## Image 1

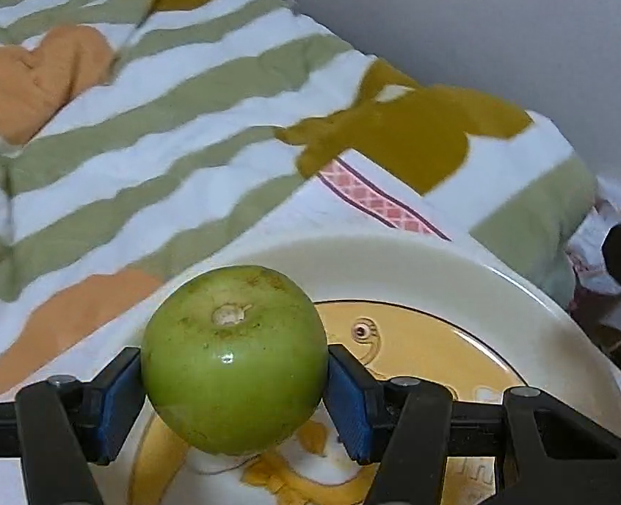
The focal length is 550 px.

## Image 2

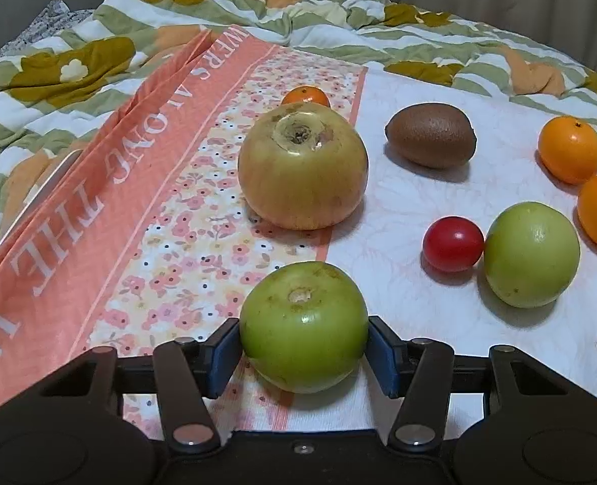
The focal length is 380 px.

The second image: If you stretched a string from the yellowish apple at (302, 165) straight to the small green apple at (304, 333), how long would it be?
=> About 0.088 m, straight-line.
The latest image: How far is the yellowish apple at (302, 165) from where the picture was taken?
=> It's 0.180 m away.
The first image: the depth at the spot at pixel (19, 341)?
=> Its depth is about 0.400 m.
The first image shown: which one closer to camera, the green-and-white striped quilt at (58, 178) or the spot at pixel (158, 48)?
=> The green-and-white striped quilt at (58, 178), by the look of it.
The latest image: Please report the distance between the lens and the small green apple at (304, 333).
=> The depth is 0.125 m.
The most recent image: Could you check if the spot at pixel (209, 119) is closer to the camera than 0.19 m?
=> No
